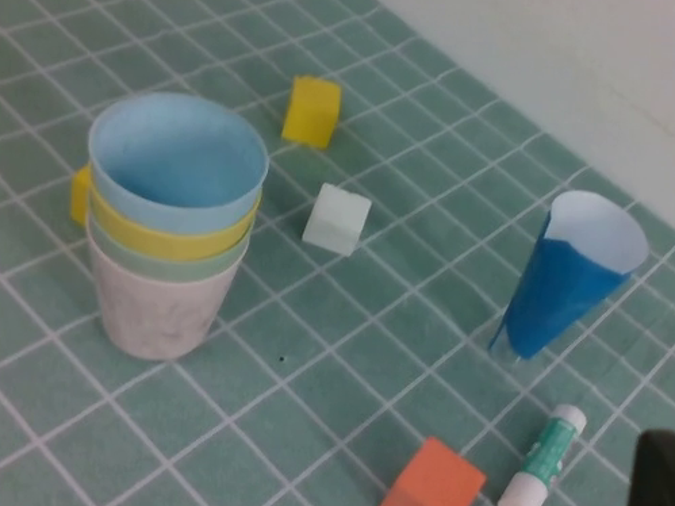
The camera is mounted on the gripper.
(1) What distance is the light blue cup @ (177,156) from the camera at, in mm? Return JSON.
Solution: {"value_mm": 396}
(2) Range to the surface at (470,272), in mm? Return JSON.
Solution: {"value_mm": 553}
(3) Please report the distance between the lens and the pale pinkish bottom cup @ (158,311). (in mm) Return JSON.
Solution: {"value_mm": 407}
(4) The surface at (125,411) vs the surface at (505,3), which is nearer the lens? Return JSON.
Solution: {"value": "surface at (125,411)"}
